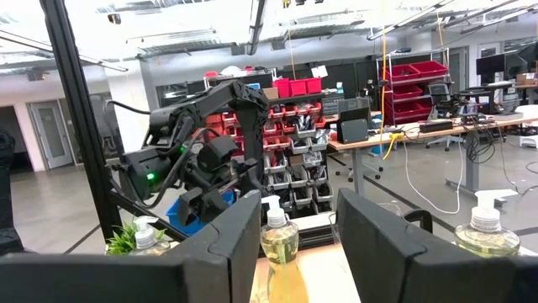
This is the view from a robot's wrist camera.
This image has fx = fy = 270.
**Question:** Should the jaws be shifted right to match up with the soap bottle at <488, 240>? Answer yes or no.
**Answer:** yes

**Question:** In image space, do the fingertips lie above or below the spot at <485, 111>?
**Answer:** The fingertips appear below the spot at <485, 111> in the picture.

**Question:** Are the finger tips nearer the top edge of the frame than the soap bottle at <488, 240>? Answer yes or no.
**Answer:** Yes.

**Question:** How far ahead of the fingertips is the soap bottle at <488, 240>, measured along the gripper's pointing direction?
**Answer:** 158 millimeters in the pointing direction.

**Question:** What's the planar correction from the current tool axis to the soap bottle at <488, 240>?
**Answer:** Move the gripper 242 millimeters right and 147 millimeters down.

